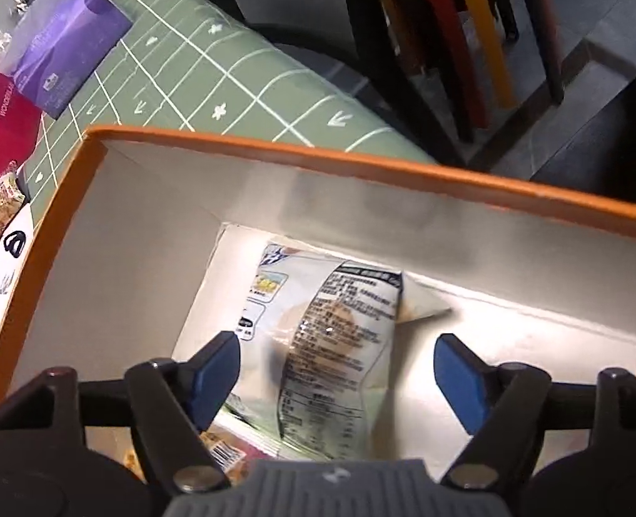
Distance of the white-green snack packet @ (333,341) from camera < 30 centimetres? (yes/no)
yes
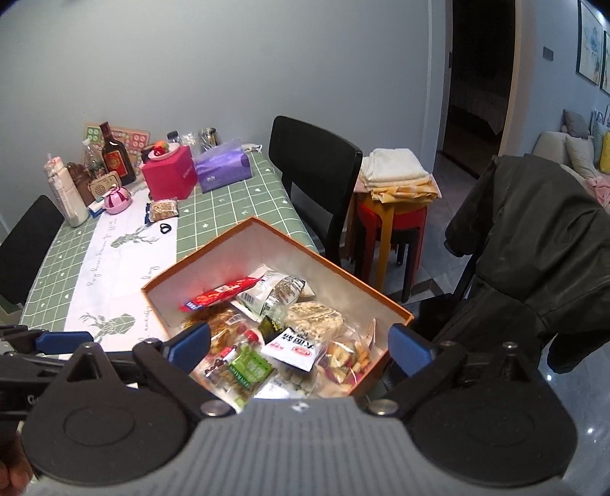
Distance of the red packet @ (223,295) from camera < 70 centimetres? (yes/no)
yes
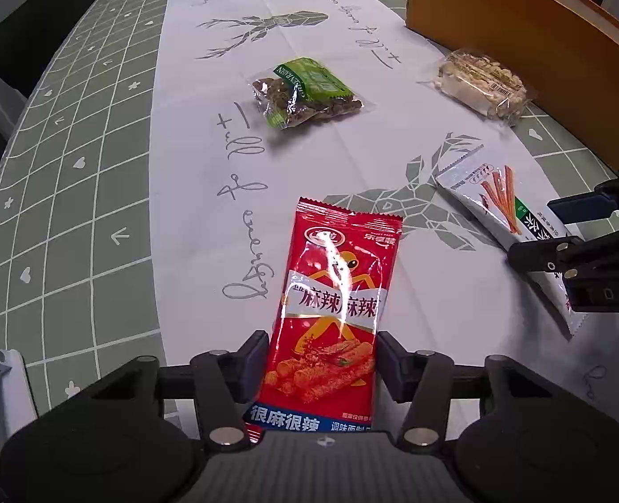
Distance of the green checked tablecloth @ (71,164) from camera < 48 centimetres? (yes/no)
yes
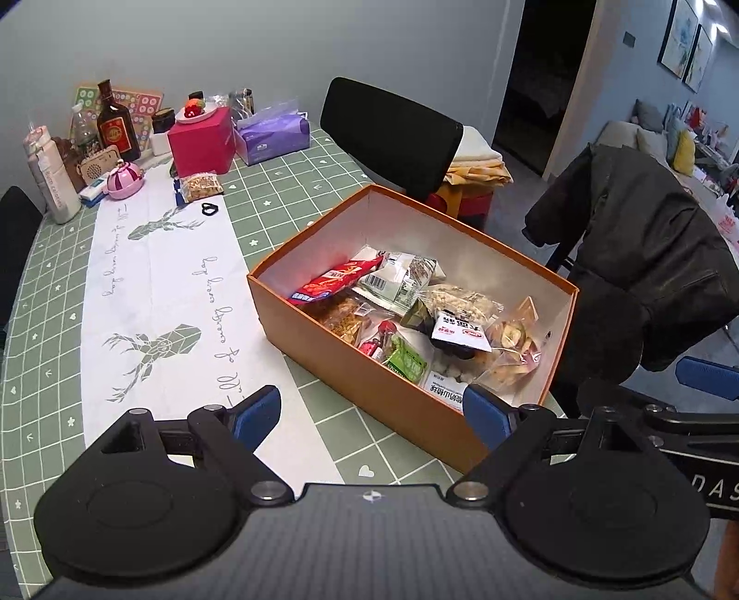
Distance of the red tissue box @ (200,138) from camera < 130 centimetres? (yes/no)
yes
